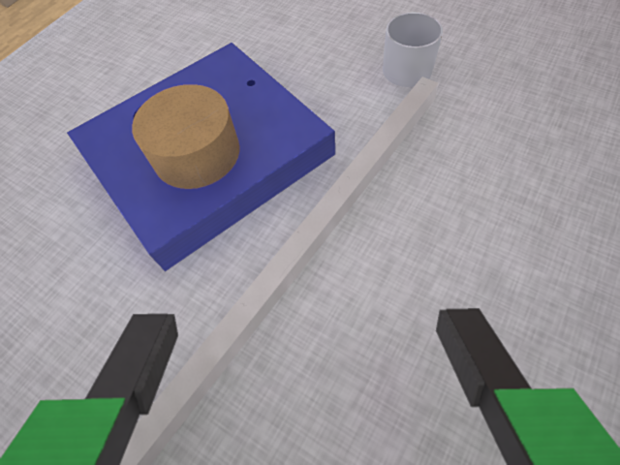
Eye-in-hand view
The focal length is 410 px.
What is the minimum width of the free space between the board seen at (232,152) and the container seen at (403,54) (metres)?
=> 0.06
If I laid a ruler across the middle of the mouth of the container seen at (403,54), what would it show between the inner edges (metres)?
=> 0.03
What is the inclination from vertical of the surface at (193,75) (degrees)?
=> 90
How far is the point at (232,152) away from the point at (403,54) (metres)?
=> 0.11
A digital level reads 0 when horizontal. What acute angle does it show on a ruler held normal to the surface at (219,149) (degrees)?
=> 0
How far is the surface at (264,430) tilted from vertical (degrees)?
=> 90
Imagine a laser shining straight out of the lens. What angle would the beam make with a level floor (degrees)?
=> 61
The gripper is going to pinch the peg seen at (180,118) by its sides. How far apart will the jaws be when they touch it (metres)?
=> 0.04
